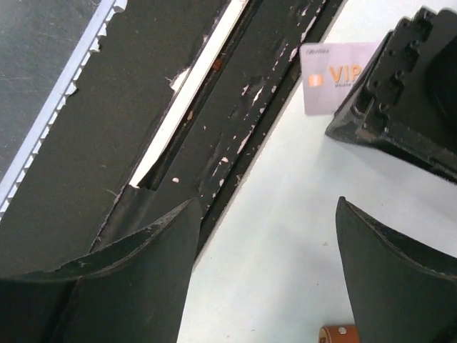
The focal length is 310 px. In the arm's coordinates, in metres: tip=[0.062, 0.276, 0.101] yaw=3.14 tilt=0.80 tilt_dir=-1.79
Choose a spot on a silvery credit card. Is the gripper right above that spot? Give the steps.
Silvery credit card: at (333, 61)
Going straight down, the gripper lands at: (241, 180)
Gap right in the picture ~ 0.073 m
Gap up in the picture ~ 0.092 m
Picture right, in the arm's axes = (cos(yaw), sin(yaw)) = (cos(3.14), sin(3.14)) = (-1.000, 0.002)
Picture up, in the arm's axes = (-sin(yaw), cos(yaw)) = (-0.002, -1.000)
Move = gap right * picture right + gap up * picture up = 0.073 * (-1.000, 0.002) + 0.092 * (-0.002, -1.000) = (-0.073, -0.092) m
New position = tip + move = (0.062, 0.276) + (-0.073, -0.092) = (-0.011, 0.184) m
Length of the move = sqrt((-0.073)**2 + (-0.092)**2) = 0.117 m
Lined up (within 0.02 m)? 0.117 >= 0.02, so no
